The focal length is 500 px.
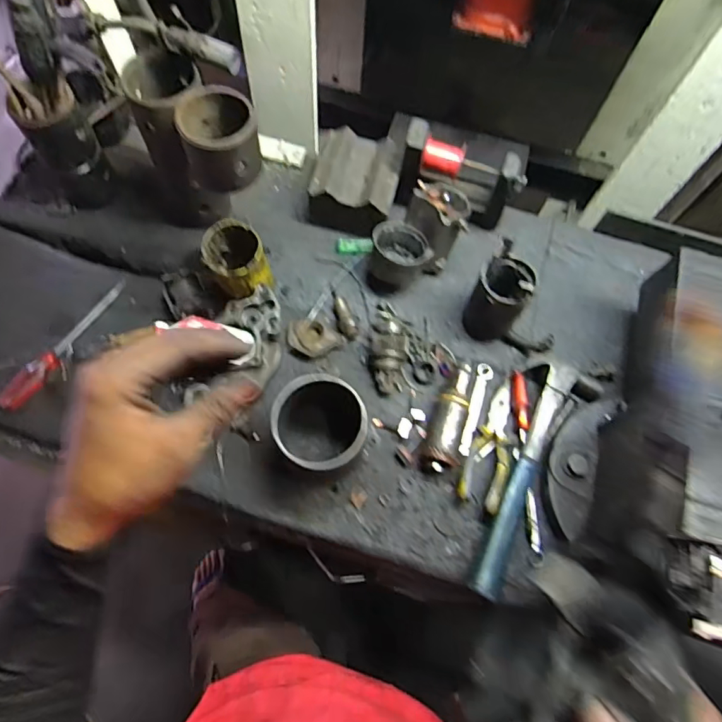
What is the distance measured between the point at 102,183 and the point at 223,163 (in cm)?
29.0

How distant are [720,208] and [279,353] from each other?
105.3 cm

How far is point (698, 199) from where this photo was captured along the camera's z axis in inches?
48.11

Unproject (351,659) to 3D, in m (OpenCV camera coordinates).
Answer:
(-0.023, 0.759, 1.279)

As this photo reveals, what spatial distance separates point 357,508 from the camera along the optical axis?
647mm

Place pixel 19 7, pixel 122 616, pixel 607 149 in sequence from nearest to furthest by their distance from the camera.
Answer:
pixel 19 7 < pixel 607 149 < pixel 122 616

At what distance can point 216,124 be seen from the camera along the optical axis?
62.6 centimetres

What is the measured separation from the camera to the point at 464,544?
0.63m

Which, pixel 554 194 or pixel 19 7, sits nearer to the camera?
pixel 19 7

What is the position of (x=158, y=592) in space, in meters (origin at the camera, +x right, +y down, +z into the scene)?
(-0.539, 0.615, 1.336)

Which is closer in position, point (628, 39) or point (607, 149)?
point (628, 39)

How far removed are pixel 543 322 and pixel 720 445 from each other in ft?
1.19

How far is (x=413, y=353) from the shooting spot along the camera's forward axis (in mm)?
721

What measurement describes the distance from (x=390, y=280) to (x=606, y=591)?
1.860 feet

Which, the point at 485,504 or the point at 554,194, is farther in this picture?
the point at 554,194

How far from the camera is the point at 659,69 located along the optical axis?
0.98 m

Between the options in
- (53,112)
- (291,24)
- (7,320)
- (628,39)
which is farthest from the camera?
(628,39)

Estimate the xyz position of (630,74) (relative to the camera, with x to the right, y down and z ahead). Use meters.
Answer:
(0.546, -0.579, 1.017)

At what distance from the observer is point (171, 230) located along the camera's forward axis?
30.85 inches

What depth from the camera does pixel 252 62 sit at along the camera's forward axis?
0.89m

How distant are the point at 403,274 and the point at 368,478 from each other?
0.30m

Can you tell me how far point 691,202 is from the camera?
1.25 metres

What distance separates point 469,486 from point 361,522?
0.474 feet
